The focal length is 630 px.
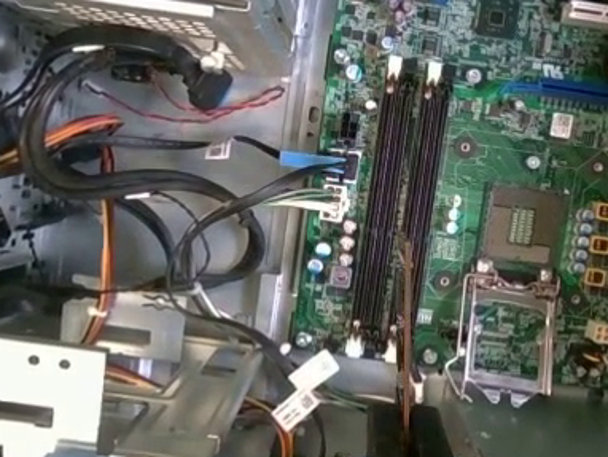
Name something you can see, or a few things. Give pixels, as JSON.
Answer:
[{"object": "ram", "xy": [405, 360]}]

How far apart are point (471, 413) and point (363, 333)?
0.069m

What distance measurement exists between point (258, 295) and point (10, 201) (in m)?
0.137

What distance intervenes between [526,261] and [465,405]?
86 mm

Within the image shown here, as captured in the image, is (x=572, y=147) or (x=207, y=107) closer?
(x=207, y=107)

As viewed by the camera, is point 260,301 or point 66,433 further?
point 260,301

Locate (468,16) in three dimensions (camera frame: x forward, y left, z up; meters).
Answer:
(0.333, -0.089, 0.114)

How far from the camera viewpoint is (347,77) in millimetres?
337

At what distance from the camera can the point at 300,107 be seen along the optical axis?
351mm

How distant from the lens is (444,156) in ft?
1.110

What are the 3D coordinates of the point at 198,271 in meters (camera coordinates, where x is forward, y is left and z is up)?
(0.364, 0.059, -0.024)

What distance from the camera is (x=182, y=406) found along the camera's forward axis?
0.259 metres

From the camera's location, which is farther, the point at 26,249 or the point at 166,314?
the point at 26,249

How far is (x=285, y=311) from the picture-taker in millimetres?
359

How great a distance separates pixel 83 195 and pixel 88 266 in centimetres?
10.0

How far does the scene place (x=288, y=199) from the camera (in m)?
0.302

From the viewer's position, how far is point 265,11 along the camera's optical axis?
238mm

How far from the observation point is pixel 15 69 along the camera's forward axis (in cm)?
31.1
